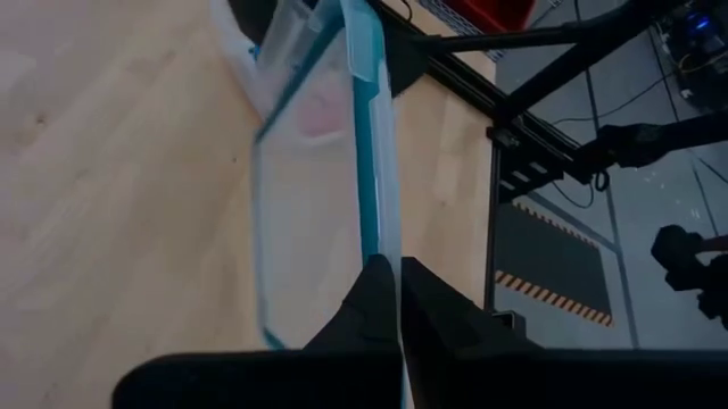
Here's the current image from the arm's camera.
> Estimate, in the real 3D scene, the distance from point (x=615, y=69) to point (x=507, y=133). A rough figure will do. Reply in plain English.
That's roughly 3877 mm.
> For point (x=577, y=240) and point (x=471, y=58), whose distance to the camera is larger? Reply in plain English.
Point (x=577, y=240) sits farther back.
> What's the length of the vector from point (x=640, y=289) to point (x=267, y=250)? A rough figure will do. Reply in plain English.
~2724 mm
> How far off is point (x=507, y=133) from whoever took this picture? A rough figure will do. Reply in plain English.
It's roughly 731 mm from the lens.
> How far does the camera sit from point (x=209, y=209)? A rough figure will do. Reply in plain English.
Maybe 385 mm.
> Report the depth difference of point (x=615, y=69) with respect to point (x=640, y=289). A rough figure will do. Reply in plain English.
Around 1326 mm, I think.
